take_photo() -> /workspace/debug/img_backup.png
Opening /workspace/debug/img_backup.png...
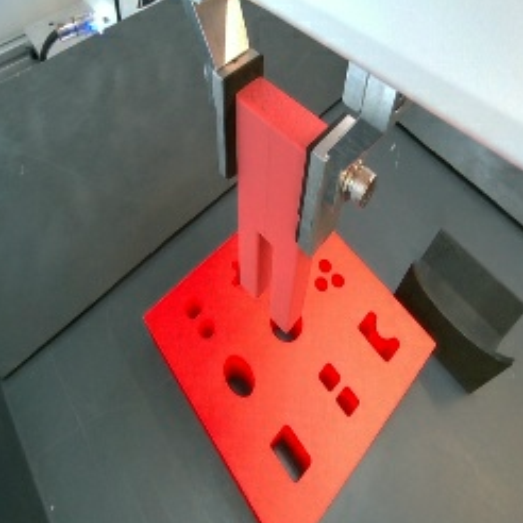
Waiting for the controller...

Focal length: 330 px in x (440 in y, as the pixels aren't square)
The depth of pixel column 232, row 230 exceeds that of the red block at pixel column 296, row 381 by 13.6 centimeters.
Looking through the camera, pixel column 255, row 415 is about 32.4 centimeters away.
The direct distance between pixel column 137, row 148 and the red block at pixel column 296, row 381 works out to 29.3 centimeters.
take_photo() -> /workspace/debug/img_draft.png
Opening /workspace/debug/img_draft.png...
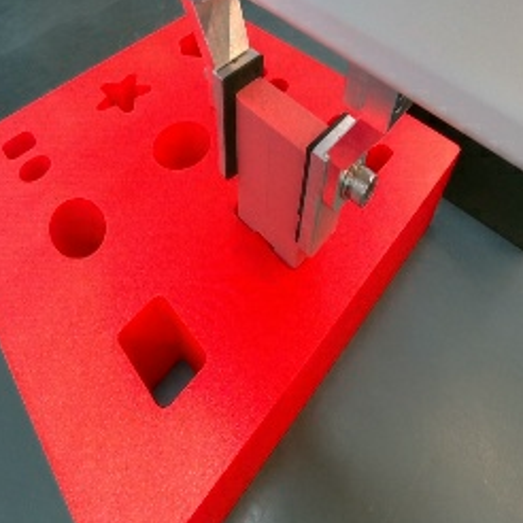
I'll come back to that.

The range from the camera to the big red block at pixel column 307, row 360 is 13.5 centimeters.
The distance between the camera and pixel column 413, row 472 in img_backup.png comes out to 35.6 centimeters.
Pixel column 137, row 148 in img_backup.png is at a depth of 42.3 centimeters.
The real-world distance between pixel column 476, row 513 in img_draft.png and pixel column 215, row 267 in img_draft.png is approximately 14.7 centimeters.
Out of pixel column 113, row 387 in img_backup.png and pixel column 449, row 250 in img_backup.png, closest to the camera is pixel column 113, row 387 in img_backup.png.
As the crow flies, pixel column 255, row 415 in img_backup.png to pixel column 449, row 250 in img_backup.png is 30.6 centimeters.
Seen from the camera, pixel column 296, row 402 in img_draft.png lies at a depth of 15.4 centimeters.
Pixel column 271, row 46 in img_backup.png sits 47.6 centimeters from the camera.
